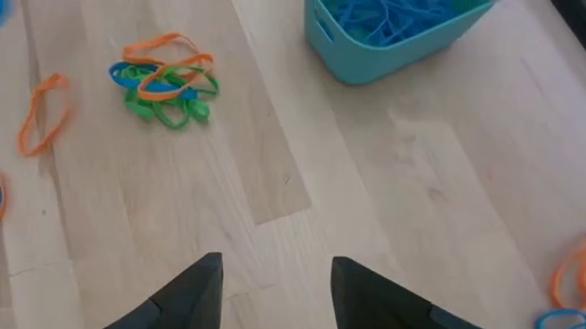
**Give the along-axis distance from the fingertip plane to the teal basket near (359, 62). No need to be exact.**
21 cm

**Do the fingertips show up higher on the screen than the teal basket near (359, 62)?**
No

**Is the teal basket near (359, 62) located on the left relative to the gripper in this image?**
No

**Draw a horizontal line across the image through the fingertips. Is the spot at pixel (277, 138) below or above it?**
Above

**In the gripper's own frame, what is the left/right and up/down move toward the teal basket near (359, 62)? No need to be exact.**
8 cm to the right and 6 cm up

